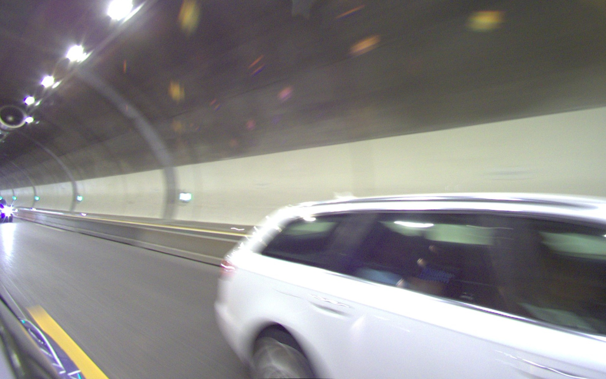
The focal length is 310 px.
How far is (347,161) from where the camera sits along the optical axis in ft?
34.8

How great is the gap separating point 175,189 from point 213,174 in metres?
4.03

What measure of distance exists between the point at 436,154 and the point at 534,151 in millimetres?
2181

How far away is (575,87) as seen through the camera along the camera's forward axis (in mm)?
6615

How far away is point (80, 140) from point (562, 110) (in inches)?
1104

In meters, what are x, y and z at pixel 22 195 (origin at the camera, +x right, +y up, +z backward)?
(-45.25, -1.22, -51.71)

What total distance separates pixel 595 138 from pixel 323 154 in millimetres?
7021

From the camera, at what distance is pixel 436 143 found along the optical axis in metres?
8.67

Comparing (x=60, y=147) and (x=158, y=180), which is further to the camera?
(x=60, y=147)

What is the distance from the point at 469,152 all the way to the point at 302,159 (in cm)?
562

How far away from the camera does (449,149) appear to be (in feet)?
27.8

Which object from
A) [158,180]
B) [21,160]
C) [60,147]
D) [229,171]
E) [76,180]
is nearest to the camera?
[229,171]

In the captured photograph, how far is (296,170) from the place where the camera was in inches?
477

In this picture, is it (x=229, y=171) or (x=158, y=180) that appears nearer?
(x=229, y=171)

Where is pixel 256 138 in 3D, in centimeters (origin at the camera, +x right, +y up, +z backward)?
(-171, 199, -1296)

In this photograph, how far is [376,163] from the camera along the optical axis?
9935 millimetres

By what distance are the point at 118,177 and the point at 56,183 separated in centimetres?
1821

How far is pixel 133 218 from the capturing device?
19777mm

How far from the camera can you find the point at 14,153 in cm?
3729

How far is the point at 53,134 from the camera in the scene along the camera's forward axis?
25.4 meters

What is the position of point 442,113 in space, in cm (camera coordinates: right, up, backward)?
(383, 193, -833)

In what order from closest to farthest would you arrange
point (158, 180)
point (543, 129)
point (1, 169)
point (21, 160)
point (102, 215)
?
point (543, 129) → point (158, 180) → point (102, 215) → point (21, 160) → point (1, 169)

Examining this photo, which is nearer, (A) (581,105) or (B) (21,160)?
(A) (581,105)
